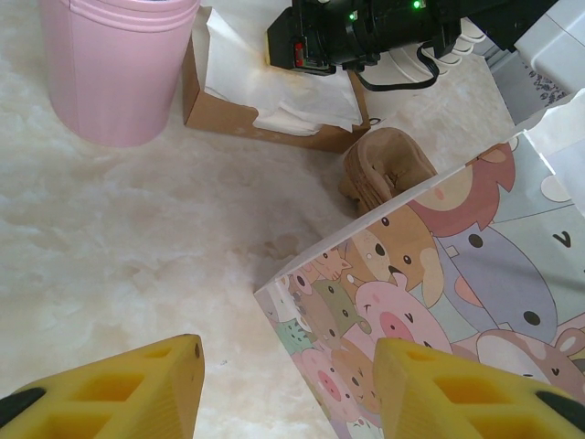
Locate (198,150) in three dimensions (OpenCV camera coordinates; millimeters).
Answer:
(-91, -75, 375)

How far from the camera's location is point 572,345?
13.2cm

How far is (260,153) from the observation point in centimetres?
40.9

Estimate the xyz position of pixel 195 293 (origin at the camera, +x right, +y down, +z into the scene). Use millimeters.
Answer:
(-81, 62, 318)

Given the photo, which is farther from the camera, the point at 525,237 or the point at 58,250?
the point at 58,250

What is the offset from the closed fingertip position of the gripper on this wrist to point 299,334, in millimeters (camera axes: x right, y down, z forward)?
(10, 59, 208)

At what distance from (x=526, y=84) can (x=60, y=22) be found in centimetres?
89.3

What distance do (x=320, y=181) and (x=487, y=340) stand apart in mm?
297

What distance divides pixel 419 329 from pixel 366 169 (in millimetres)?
214

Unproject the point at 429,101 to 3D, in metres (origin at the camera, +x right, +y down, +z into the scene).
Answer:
(0.247, -0.208, 0.618)

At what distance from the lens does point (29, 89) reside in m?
0.320

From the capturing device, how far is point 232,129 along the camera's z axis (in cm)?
38.5

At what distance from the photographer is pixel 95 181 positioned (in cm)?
31.5

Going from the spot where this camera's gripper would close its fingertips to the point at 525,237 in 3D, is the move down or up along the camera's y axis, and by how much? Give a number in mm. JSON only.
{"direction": "up", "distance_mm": 29}

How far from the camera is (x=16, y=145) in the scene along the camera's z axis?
0.298 meters

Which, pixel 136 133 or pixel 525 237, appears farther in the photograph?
pixel 136 133

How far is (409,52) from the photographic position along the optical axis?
38.7 centimetres

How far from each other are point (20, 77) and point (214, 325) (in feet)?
0.927

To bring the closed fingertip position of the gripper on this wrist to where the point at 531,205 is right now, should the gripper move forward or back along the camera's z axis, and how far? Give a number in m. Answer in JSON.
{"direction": "forward", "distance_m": 0.031}

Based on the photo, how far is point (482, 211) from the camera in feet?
0.457

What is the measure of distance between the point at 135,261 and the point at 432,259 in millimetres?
241

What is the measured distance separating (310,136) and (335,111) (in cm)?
4.0

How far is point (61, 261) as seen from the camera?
0.920ft

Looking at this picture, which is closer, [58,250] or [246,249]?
[58,250]

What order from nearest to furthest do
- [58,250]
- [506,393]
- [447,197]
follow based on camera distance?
[506,393] → [447,197] → [58,250]

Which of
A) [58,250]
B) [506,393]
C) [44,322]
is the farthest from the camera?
[58,250]

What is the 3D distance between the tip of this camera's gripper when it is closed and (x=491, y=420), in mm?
49
